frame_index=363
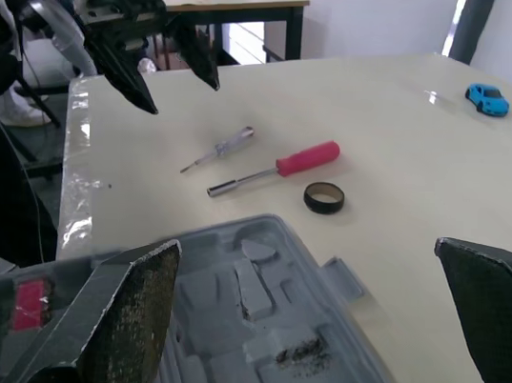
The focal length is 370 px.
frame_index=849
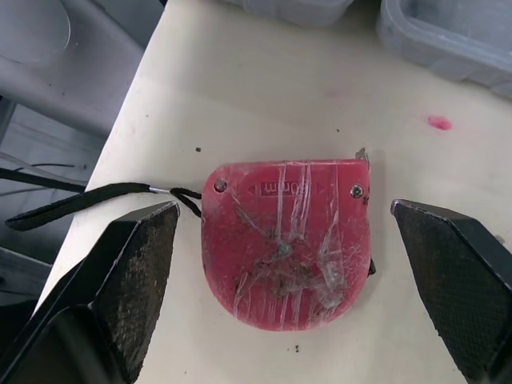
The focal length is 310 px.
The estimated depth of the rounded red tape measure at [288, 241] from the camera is nine centimetres.
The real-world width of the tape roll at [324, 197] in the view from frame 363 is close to four centimetres.
